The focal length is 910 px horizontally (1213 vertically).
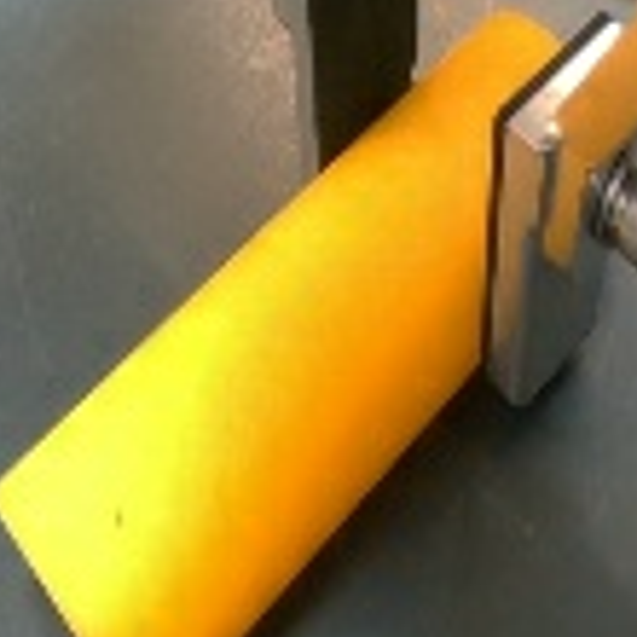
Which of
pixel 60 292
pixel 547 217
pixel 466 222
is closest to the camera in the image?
pixel 547 217

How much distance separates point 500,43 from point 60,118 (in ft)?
0.283

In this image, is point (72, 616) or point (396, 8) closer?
point (72, 616)

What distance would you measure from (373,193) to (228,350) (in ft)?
0.103

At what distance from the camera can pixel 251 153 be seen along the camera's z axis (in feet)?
0.576

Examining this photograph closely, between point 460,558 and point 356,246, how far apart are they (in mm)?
39

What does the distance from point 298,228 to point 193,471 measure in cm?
3.4

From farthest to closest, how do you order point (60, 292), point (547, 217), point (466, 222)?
point (60, 292)
point (466, 222)
point (547, 217)

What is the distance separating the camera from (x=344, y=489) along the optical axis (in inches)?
4.89

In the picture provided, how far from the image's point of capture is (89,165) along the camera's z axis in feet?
0.586

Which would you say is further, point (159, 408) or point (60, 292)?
point (60, 292)

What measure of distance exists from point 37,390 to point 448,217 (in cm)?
7.1

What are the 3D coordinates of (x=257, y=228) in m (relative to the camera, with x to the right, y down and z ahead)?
(-0.011, -0.012, 0.166)

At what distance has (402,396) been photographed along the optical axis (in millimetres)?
127

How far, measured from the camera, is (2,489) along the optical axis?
137 millimetres

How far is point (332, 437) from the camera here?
0.124 m

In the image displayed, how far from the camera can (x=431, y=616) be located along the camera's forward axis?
5.02 inches

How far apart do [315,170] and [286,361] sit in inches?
1.61

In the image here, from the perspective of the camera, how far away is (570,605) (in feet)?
0.412

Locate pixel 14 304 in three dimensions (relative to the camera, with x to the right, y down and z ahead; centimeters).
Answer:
(-5.3, -0.2, 16.4)

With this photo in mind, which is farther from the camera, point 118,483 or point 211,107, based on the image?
point 211,107

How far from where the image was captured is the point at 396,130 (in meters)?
0.155

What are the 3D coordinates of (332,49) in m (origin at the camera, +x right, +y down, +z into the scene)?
(0.003, -0.032, 0.149)
